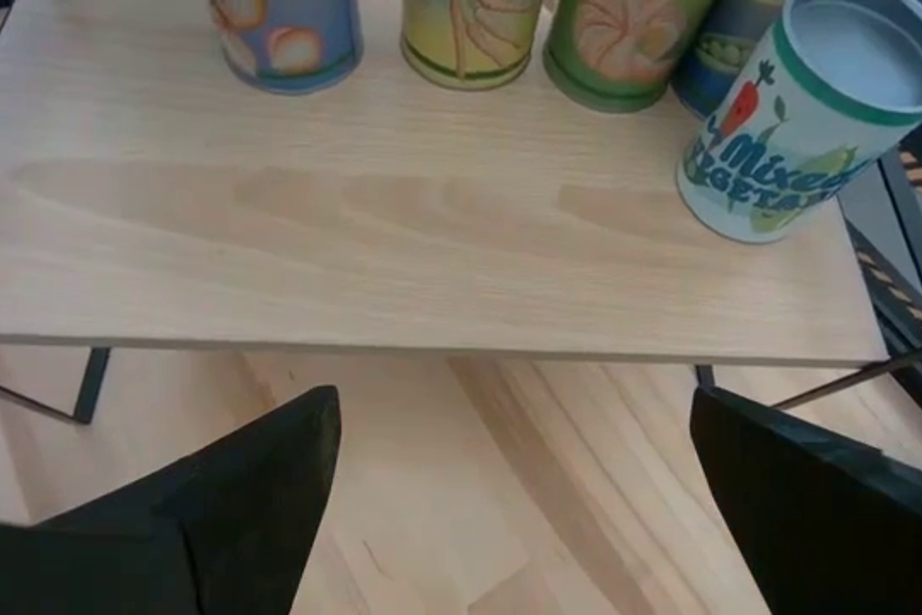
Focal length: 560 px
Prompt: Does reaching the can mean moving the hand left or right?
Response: Right

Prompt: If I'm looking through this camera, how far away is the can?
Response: 18.7 cm

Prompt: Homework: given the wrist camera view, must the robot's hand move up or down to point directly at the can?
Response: Up

